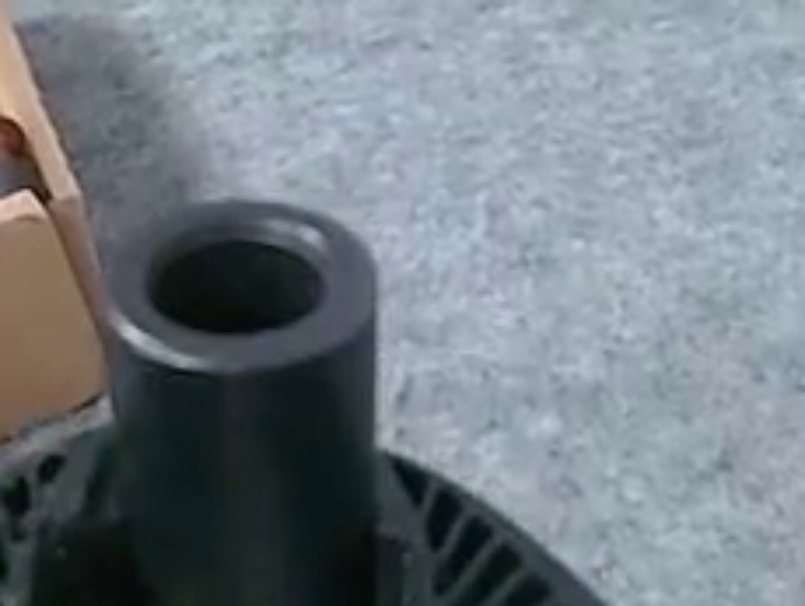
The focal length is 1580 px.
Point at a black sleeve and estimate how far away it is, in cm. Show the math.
Location: (236, 401)
Edge pixels: (118, 463), (377, 458)
Apparent size = sqrt((377 - 118)^2 + (463 - 458)^2) = 259 px
Real size ≈ 1.9 cm
Depth = focal length * real size / apparent size = 1580 * 1.9 / 259 = 11.6 cm
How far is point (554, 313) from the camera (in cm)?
37.4
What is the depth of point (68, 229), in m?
0.357
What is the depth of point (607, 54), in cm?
43.5
